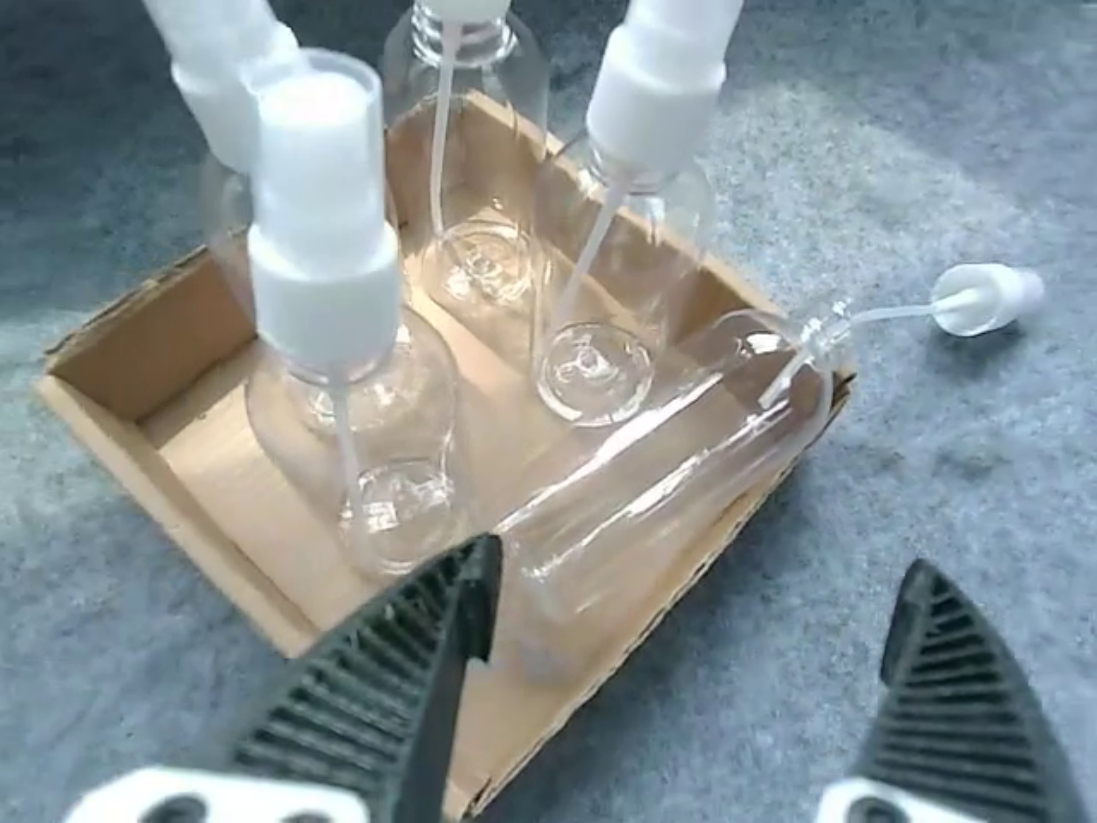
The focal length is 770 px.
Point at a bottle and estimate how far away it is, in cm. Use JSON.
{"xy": [623, 198], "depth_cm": 15.8}
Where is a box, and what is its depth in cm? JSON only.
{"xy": [146, 381], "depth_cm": 22.4}
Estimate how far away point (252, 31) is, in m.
0.129
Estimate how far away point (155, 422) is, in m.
0.233
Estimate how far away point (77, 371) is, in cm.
20.4
